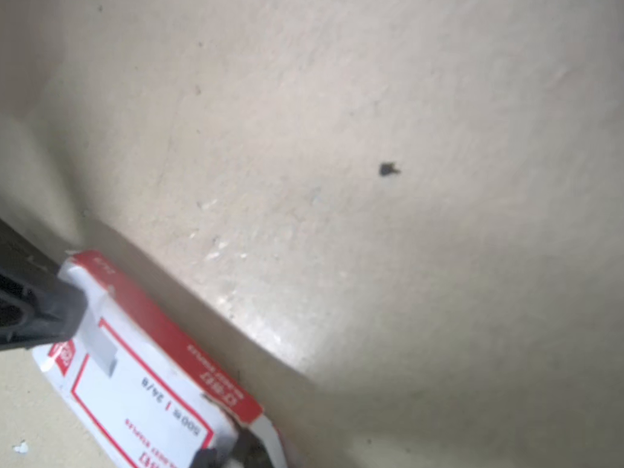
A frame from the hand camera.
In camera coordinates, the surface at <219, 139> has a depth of 10.9 centimetres.
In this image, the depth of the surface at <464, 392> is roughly 9.5 centimetres.
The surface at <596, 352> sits 8.8 centimetres from the camera.
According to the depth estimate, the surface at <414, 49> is 9.5 centimetres from the camera.
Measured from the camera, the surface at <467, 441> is 9.5 centimetres away.
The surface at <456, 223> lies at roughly 9.4 centimetres from the camera.
